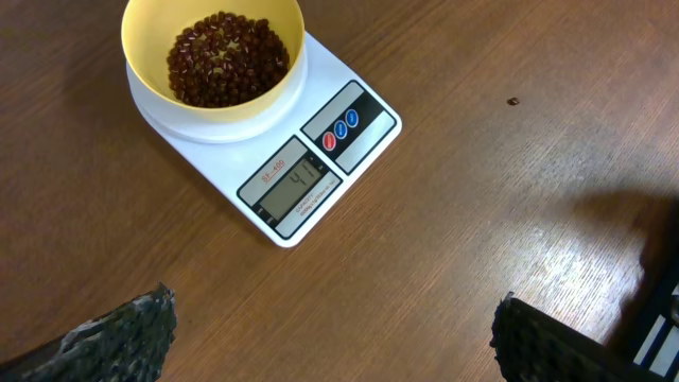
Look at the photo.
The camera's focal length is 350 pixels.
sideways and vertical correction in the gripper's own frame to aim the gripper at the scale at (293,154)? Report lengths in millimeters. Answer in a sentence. Move the gripper 38 mm left and 24 mm down.
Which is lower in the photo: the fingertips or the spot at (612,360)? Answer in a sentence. The spot at (612,360) is lower in the photo.
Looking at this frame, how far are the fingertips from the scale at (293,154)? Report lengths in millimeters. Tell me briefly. 201 mm in a straight line.
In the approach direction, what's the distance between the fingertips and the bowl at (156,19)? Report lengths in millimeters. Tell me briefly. Around 205 mm forward.
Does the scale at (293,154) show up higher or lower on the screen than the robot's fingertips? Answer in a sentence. The scale at (293,154) is higher in the shot.
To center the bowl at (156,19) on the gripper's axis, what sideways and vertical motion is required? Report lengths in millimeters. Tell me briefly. 132 mm left and 75 mm up.
